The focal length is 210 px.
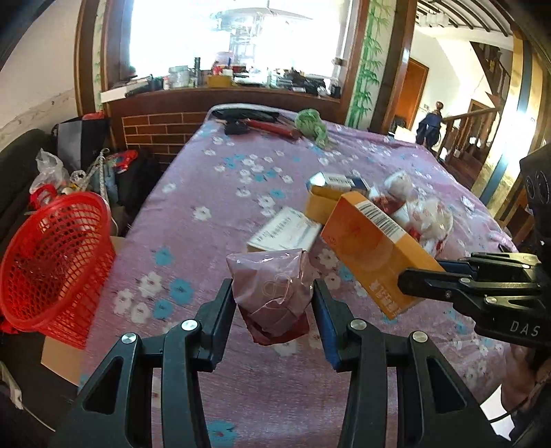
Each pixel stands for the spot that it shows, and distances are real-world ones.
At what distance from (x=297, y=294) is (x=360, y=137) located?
709 mm

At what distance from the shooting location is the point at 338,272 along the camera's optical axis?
0.22m

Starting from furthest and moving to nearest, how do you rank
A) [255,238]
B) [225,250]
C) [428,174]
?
[428,174] > [225,250] > [255,238]

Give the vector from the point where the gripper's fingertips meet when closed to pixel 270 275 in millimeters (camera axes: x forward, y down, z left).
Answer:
(-34, -13, 2)

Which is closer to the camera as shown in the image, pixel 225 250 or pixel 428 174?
pixel 225 250

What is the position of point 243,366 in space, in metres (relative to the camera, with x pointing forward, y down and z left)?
(0.140, 0.107, 0.024)

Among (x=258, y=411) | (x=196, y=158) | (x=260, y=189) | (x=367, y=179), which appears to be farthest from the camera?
(x=367, y=179)

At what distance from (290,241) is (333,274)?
65 millimetres

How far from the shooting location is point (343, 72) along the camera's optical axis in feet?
2.45

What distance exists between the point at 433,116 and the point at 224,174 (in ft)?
10.24

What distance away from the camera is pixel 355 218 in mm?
151

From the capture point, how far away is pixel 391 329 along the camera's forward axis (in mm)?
173

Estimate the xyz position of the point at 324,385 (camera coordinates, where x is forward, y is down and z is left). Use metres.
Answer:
(0.133, 0.126, -0.041)

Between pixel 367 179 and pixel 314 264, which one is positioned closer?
pixel 314 264

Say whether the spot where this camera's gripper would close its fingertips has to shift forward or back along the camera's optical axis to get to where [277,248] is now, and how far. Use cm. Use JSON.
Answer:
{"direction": "forward", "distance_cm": 5.0}

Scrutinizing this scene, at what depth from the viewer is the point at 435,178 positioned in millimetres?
493

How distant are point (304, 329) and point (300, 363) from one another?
0.07 meters

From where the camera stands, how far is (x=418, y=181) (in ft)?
1.52

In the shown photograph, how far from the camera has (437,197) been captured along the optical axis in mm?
416

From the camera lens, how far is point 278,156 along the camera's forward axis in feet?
1.37

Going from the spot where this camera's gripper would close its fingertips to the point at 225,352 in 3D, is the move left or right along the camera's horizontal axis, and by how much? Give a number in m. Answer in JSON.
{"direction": "left", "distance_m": 0.039}

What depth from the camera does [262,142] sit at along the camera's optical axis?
1.534 ft

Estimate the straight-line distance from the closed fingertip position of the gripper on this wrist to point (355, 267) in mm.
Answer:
69

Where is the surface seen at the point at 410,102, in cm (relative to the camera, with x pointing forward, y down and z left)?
(346.9, -293.3, -314.3)

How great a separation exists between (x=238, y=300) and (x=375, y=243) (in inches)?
4.09

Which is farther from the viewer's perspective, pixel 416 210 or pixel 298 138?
pixel 298 138

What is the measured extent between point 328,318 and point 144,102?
1109 millimetres
